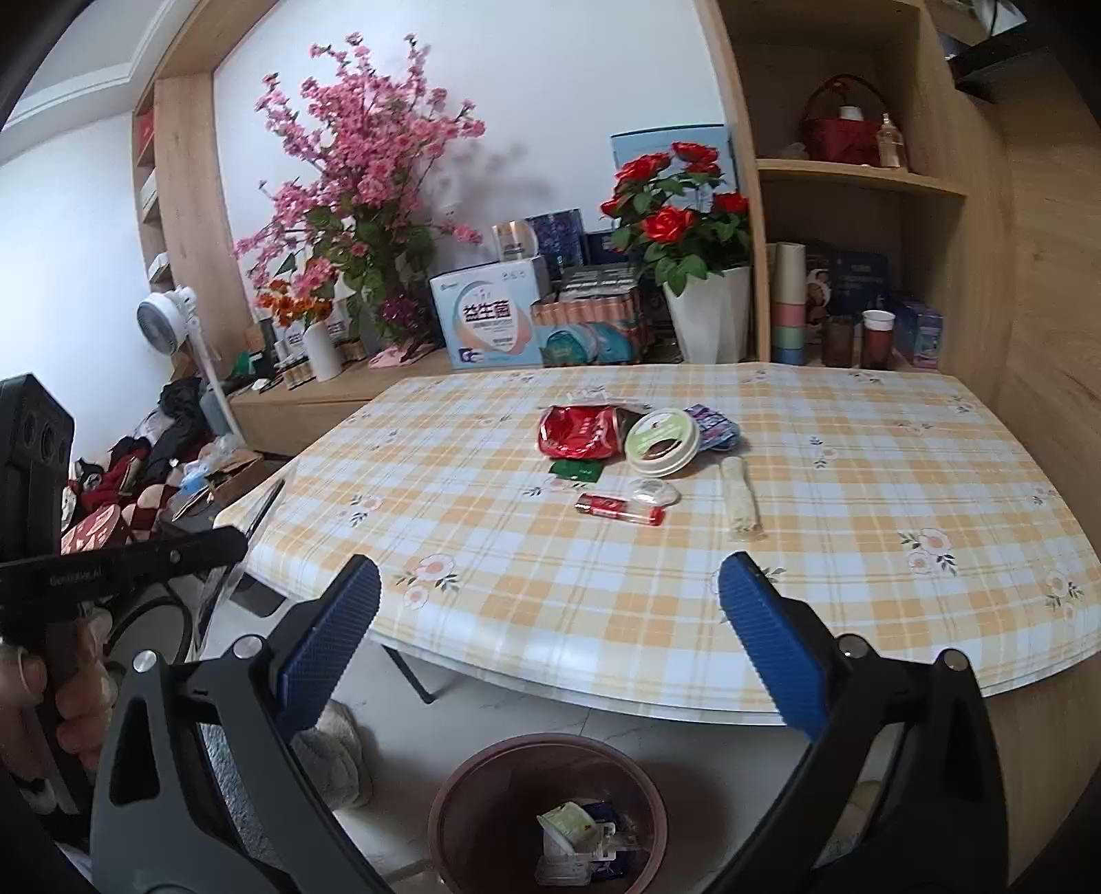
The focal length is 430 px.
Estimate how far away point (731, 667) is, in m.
0.242
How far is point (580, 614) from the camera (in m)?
0.312
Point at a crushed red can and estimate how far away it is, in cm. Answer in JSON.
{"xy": [571, 432], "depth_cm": 50.4}
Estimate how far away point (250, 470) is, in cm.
99.6
